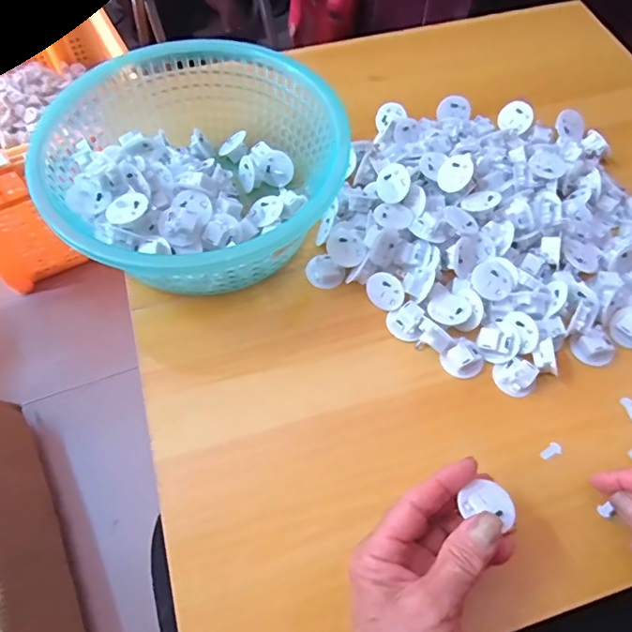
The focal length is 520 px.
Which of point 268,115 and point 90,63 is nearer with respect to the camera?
point 268,115

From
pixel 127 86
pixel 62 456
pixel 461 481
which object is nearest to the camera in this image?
pixel 461 481

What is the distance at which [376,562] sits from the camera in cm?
29.1

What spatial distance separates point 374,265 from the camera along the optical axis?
1.405 feet

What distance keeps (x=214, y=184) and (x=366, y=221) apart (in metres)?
0.133

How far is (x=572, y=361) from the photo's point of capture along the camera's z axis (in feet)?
1.359

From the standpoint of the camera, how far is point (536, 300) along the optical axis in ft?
1.357

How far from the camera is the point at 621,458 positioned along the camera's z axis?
37.7 cm

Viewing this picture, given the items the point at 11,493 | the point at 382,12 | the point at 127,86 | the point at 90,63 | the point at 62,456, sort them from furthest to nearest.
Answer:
the point at 90,63, the point at 382,12, the point at 62,456, the point at 11,493, the point at 127,86

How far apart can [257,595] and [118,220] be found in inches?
11.06

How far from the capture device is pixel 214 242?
0.417 meters

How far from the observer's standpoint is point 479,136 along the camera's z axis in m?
0.516

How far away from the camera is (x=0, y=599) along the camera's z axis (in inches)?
24.63

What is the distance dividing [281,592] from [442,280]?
265mm

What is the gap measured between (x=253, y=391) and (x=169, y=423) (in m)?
0.065

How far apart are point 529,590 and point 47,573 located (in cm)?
65.9

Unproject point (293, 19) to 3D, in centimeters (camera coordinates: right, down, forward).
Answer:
(-5.7, -77.4, 136.6)

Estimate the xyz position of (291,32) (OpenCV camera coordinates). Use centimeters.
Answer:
(-6.6, -75.2, 138.8)

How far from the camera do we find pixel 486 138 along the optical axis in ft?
1.686

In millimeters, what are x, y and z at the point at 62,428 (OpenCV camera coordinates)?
(-428, 189, 883)

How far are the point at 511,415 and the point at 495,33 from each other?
47.2 cm

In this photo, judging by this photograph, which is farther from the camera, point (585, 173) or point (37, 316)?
point (37, 316)

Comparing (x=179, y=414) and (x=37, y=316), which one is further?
(x=37, y=316)
